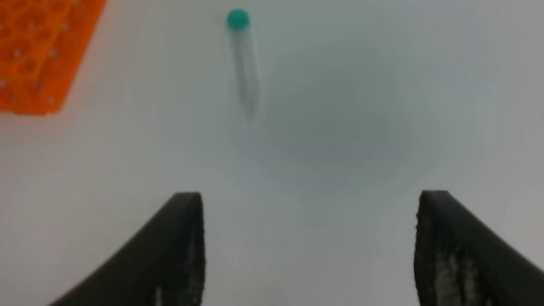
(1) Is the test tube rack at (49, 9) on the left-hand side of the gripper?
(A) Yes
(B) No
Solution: (A) Yes
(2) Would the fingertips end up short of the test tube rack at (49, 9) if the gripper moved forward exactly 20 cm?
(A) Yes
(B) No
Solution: (A) Yes
